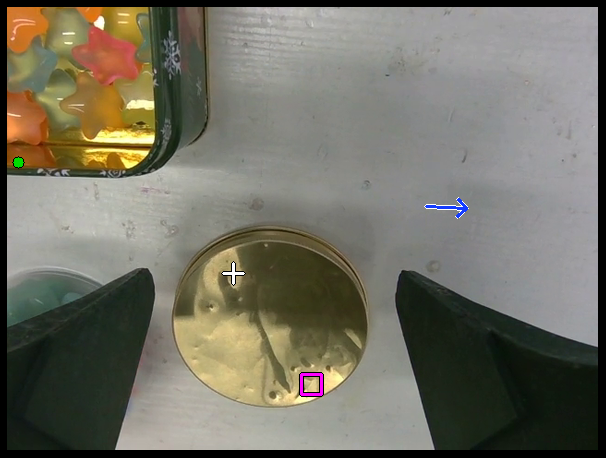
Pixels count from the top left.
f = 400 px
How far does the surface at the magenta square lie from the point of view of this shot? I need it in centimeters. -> 17.5 centimeters
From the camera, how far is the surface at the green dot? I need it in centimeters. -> 10.5 centimeters
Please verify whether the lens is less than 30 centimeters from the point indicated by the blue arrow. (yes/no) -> yes
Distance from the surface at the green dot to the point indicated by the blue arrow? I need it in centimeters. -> 15.4 centimeters
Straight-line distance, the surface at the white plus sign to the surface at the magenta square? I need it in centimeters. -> 6.2 centimeters
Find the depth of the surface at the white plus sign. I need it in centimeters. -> 15.7 centimeters
